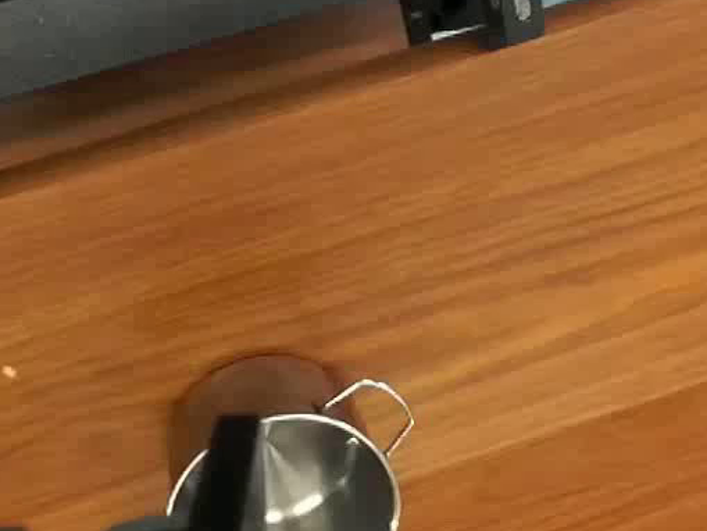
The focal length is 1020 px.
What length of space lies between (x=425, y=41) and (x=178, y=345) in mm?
172

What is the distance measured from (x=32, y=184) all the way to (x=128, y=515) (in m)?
0.159

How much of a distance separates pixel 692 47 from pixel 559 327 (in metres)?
0.136

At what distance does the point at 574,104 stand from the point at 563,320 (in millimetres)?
101

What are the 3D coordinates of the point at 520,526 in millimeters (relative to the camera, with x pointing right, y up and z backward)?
(85, -133, -509)

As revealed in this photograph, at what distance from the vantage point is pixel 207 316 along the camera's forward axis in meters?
0.445

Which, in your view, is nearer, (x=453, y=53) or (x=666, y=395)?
(x=453, y=53)

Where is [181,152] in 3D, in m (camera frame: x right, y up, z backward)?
(-0.070, 0.046, -0.421)

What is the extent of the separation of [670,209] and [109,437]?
0.275 m

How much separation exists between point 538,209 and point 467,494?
0.482 feet

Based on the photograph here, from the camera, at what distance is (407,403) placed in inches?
18.73

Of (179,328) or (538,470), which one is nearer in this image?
(179,328)

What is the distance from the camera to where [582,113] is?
1.456 ft

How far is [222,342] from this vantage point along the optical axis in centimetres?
45.0

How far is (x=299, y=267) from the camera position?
0.445m

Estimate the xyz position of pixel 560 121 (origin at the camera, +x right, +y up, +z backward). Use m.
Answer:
(0.089, 0.062, -0.443)

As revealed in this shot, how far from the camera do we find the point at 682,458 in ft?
1.686

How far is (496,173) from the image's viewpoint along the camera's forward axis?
1.464 feet

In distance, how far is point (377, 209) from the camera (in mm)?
443

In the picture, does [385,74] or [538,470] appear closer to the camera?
[385,74]

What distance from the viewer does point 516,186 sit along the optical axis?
450mm
